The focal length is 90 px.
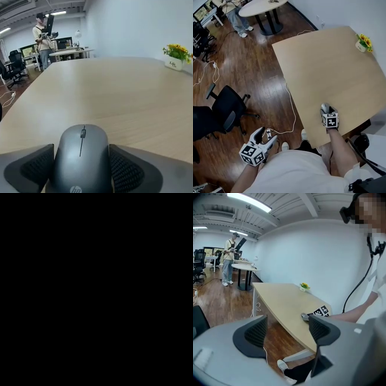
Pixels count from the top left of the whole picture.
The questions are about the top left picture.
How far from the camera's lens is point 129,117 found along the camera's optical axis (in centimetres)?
16.7

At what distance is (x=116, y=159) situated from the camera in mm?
73

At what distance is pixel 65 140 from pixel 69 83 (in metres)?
0.248

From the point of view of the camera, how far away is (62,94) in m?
0.240

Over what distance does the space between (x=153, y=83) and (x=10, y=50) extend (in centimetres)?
750.3

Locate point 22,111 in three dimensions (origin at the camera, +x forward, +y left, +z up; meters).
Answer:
(0.178, 0.187, -0.036)

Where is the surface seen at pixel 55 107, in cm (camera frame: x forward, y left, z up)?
(19.3, 9.5, -2.5)

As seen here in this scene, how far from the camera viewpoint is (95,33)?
2.767m

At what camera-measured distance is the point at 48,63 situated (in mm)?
2154

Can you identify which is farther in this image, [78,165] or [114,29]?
[114,29]

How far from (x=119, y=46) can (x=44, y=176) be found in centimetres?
183.4

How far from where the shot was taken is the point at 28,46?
4436 mm

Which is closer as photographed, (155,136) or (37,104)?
(155,136)

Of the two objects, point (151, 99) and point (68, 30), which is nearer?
point (151, 99)

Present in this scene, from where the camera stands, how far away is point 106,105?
0.201 meters

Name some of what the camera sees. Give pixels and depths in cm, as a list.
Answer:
- dark grey computer mouse [79,168]: 6.4 cm
- light wooden table [142,100]: 21.3 cm

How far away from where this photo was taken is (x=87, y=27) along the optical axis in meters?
3.647

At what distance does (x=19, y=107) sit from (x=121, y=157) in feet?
0.884
